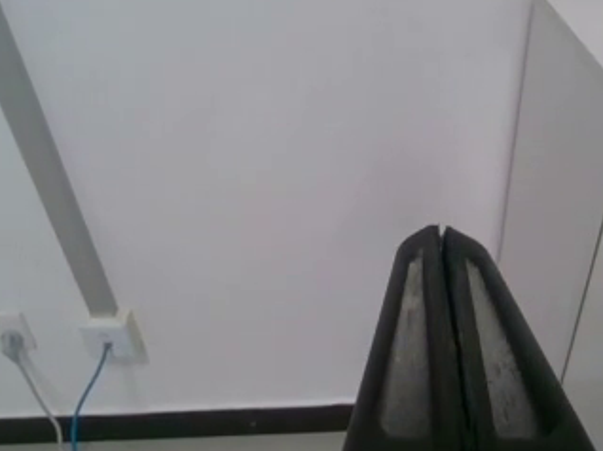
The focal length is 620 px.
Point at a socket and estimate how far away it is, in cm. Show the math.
Position in the image: (109, 330)
Edge pixels: (87, 348), (138, 334)
Apparent size = sqrt((138 - 87)^2 + (348 - 334)^2) = 53 px
True size: about 6.8 cm
Depth = focal length * true size / apparent size = 620 * 6.8 / 53 = 79.5 cm
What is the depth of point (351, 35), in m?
0.570
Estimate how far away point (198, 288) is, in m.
0.736
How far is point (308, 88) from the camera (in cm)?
59.6
